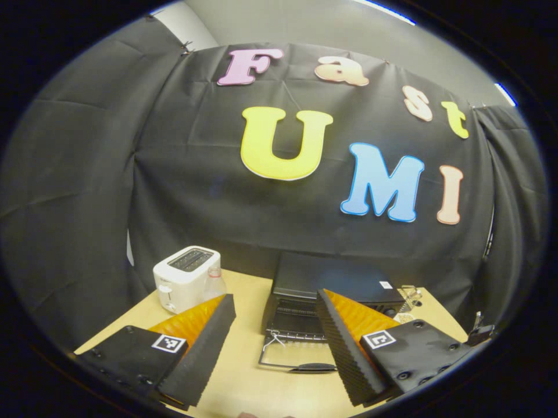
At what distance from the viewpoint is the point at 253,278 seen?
73.2 centimetres

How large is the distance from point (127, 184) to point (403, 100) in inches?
52.07

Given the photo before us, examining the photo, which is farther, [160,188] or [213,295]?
[160,188]

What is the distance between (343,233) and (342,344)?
0.665 meters

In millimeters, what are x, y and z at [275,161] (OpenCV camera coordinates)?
(-13, -201, 674)

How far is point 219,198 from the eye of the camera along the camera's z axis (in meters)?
0.695

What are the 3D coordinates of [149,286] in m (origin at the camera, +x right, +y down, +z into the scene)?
(-0.725, 0.495, 0.768)

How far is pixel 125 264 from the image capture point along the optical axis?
61.6 centimetres

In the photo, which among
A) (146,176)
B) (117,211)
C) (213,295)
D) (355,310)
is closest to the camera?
(355,310)

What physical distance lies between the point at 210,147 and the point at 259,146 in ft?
0.662

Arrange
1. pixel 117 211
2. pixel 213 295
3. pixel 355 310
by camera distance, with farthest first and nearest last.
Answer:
1. pixel 117 211
2. pixel 213 295
3. pixel 355 310

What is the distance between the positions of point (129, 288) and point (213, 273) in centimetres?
72.0

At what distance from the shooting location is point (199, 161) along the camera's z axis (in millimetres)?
675

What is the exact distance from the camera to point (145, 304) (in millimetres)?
406

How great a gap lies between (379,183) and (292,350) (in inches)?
27.82

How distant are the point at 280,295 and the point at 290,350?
0.201 meters

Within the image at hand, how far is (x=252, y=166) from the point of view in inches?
26.63

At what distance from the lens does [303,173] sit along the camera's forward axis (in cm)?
67.2

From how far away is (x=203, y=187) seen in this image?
68.8 centimetres

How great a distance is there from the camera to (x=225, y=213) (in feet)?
2.314

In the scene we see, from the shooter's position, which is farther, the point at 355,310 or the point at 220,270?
the point at 220,270

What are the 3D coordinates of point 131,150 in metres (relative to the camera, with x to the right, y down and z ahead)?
(-0.641, -0.298, 0.586)
